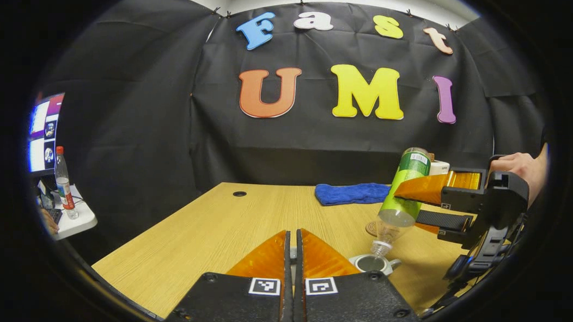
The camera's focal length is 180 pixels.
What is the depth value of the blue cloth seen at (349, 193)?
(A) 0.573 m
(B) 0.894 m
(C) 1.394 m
A
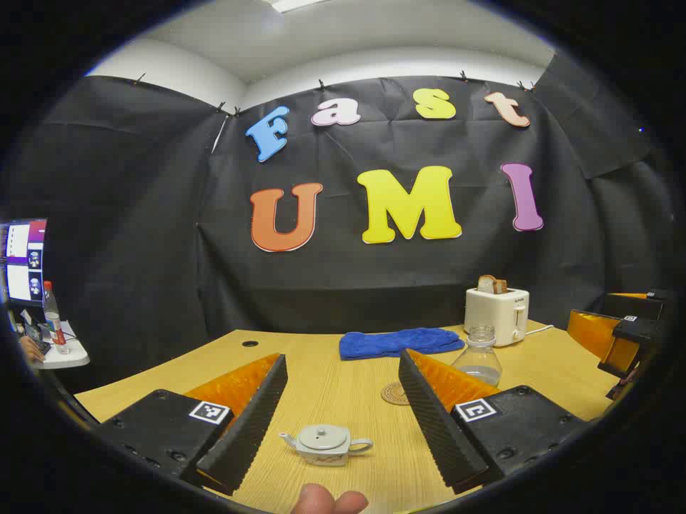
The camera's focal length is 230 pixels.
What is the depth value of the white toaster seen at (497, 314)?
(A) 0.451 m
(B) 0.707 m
A
